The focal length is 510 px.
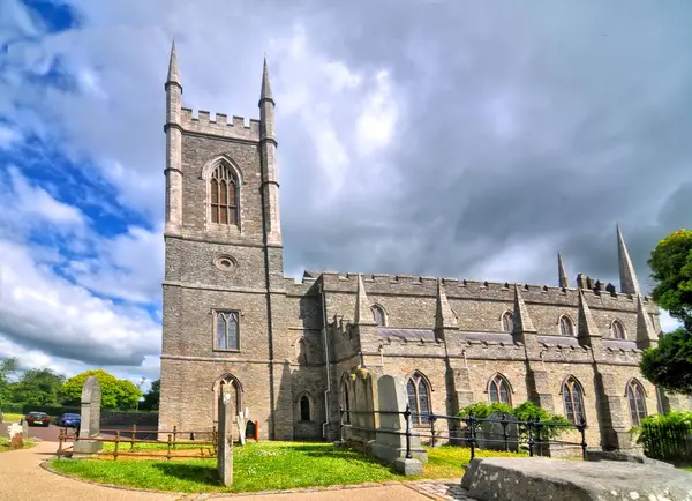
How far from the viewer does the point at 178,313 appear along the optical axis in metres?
24.5

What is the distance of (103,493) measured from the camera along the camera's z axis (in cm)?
866

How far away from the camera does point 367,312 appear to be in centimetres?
2336

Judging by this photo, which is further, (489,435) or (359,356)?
(359,356)

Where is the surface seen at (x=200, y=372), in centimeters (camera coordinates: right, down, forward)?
(-698, 582, 2425)

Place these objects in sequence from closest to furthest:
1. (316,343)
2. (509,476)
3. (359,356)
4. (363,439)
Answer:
(509,476) → (363,439) → (359,356) → (316,343)

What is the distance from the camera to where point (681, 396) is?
28.2 meters

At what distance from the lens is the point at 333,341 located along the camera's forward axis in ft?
85.4

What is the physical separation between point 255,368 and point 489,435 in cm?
1240

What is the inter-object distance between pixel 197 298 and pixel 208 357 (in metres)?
2.98

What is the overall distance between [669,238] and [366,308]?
12.3 metres

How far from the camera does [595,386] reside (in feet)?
86.2

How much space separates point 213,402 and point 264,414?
2496 mm

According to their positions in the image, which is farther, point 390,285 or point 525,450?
point 390,285

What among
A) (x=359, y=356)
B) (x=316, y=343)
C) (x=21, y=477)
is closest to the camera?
(x=21, y=477)

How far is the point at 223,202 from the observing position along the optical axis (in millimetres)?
28516

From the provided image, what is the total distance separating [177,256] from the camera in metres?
25.5

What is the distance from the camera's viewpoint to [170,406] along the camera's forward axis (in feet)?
74.7

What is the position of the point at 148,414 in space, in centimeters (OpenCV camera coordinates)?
(-1537, 1277, 3941)

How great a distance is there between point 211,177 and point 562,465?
84.2 ft

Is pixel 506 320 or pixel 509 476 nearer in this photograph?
pixel 509 476

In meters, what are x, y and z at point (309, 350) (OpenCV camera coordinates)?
(-1.91, 5.26, 26.72)

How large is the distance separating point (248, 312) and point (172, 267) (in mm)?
4408
